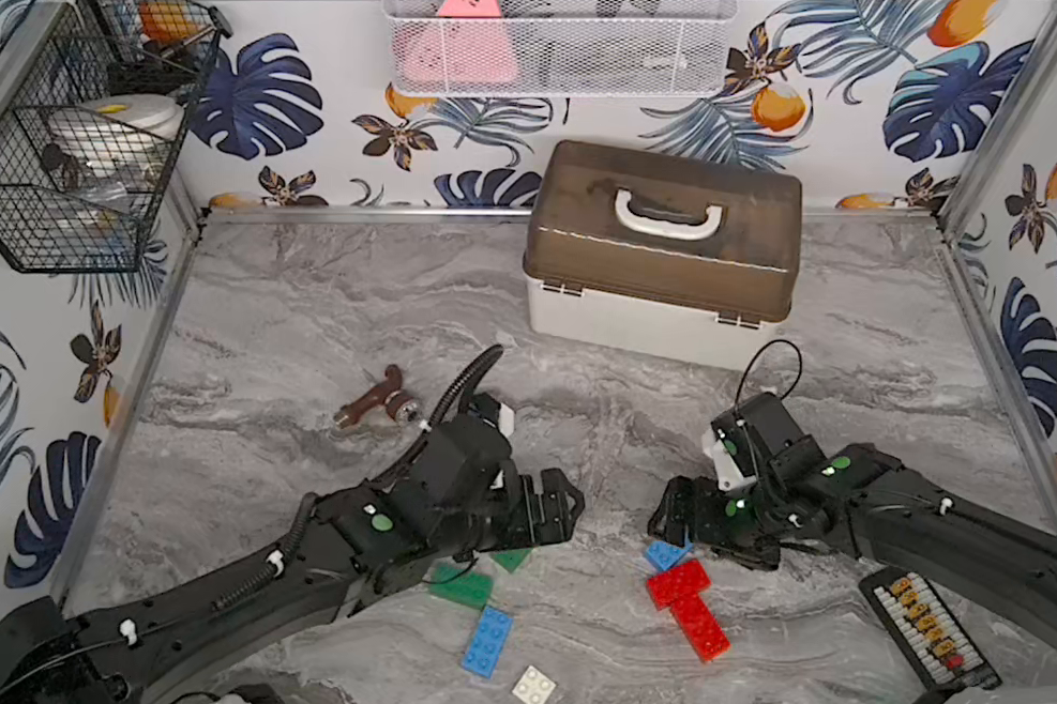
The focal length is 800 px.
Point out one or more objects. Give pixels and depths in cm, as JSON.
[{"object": "brown lid storage box", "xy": [652, 253], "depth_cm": 91.5}, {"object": "white bowl in basket", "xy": [161, 113], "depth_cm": 85.1}, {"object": "pink triangle card", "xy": [458, 45], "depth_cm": 88.3}, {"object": "black wire basket", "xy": [65, 159], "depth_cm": 83.6}, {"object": "black abacus tray", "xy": [908, 602], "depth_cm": 85.0}, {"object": "white square lego brick", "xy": [534, 688], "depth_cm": 80.1}]
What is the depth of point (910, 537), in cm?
56.7
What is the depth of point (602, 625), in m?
0.857
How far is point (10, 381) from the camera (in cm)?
85.4
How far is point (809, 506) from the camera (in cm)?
62.9
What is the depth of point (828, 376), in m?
1.057
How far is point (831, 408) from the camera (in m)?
1.027
